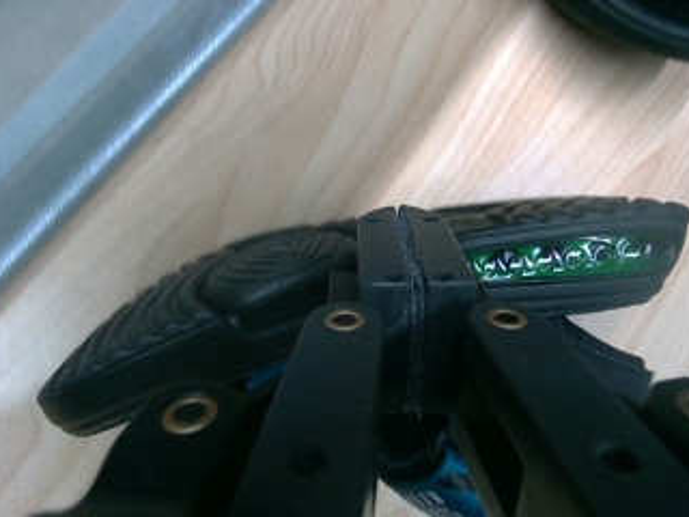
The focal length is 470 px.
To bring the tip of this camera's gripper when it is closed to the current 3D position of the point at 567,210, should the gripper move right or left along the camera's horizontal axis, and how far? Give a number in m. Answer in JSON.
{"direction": "right", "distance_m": 0.058}

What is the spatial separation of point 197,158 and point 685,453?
178 millimetres

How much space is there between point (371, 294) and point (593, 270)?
3.09 inches

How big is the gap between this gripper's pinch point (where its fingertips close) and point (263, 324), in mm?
39

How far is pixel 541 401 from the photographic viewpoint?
0.060 meters

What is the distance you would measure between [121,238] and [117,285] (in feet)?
0.059

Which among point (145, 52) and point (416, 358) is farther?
point (145, 52)

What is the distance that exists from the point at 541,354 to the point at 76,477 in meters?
0.169

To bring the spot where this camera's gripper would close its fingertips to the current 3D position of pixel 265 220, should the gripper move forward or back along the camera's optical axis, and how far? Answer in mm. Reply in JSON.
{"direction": "forward", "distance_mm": 79}

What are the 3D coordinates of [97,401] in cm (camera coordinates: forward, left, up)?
(12.1, 6.3, -3.7)

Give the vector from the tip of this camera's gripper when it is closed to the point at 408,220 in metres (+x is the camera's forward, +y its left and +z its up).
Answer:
(0.023, -0.009, 0.006)

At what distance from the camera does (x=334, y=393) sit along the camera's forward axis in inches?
2.50

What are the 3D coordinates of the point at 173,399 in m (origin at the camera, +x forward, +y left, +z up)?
(0.065, 0.023, -0.019)

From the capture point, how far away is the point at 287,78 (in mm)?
196

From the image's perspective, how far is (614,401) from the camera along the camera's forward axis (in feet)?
0.193

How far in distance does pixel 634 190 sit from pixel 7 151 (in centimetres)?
25.9

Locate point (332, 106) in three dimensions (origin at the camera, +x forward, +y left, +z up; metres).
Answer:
(0.196, 0.005, 0.064)

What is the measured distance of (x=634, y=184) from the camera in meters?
0.205

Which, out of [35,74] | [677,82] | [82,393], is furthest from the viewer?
[677,82]

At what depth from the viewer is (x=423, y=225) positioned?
124 mm

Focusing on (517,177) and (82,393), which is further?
(517,177)

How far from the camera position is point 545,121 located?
8.08 inches

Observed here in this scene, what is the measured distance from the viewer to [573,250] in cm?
13.0

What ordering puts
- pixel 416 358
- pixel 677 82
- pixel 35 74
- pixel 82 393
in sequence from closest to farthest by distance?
pixel 416 358
pixel 82 393
pixel 35 74
pixel 677 82

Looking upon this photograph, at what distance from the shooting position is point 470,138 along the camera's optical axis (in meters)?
0.201

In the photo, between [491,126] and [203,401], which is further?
[491,126]

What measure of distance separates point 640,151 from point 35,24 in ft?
0.860
